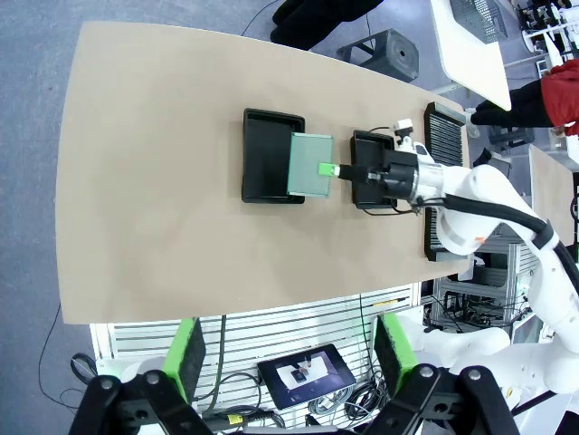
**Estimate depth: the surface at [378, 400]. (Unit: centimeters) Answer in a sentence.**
The camera sees the surface at [378, 400] at a depth of 100.2cm.

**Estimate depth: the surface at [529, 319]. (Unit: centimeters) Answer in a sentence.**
The camera sees the surface at [529, 319] at a depth of 155.3cm.

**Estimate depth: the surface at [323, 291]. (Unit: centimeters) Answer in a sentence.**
The camera sees the surface at [323, 291] at a depth of 74.7cm.

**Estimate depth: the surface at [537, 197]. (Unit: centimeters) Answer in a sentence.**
The camera sees the surface at [537, 197] at a depth of 136.7cm.

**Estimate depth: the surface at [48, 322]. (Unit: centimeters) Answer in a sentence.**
The camera sees the surface at [48, 322] at a depth of 112.2cm.

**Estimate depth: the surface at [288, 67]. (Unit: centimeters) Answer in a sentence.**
The camera sees the surface at [288, 67] at a depth of 69.5cm.

